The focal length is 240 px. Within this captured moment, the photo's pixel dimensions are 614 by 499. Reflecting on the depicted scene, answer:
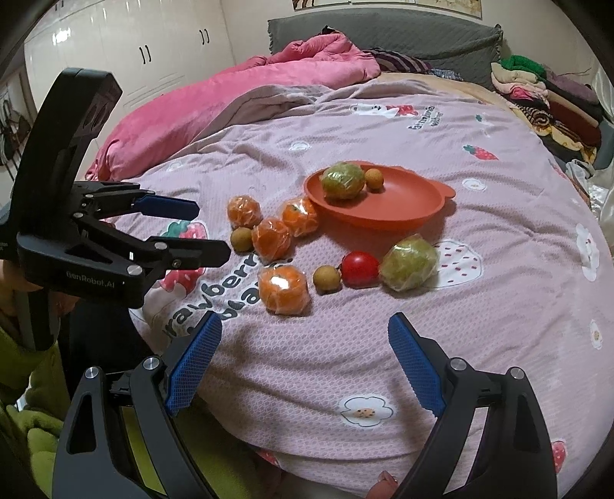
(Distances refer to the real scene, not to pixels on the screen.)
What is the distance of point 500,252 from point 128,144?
2.207ft

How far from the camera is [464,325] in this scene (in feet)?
0.473

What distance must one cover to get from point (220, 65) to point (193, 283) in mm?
3012

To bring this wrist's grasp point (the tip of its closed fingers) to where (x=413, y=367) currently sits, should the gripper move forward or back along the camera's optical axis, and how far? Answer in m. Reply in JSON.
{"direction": "back", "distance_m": 0.047}

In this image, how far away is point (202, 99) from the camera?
0.450 metres

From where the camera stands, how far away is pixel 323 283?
0.195 m

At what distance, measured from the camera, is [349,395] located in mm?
136

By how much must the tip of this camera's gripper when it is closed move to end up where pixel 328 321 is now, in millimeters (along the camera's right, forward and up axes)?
(17, 46, -16)

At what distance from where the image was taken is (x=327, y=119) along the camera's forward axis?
42.9 centimetres

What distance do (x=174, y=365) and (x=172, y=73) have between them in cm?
279.3

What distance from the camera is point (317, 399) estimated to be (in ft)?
0.453

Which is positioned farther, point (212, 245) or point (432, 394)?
point (212, 245)

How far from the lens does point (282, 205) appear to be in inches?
9.51

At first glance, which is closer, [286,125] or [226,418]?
[226,418]

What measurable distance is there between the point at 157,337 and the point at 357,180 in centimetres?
26.7

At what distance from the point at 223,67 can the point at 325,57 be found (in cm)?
175.9

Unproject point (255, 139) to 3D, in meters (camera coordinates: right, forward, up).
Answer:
(-0.088, 0.378, 0.202)

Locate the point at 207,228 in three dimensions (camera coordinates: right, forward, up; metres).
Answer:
(-0.117, 0.268, 0.030)

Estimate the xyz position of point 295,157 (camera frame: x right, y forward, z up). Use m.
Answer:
(-0.013, 0.337, 0.145)

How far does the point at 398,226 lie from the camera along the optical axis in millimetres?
185

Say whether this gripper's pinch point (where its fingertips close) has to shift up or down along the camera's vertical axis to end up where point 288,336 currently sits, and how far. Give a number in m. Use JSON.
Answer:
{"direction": "down", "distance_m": 0.026}

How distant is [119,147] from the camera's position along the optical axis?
367mm

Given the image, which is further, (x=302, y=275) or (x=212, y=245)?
(x=302, y=275)

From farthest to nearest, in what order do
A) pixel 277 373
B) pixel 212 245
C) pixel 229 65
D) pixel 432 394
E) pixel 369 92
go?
pixel 229 65
pixel 369 92
pixel 277 373
pixel 212 245
pixel 432 394

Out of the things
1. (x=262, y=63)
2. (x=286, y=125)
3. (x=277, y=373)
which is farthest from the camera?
(x=262, y=63)

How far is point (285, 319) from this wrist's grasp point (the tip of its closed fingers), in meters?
0.058

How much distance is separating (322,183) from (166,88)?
2595 mm
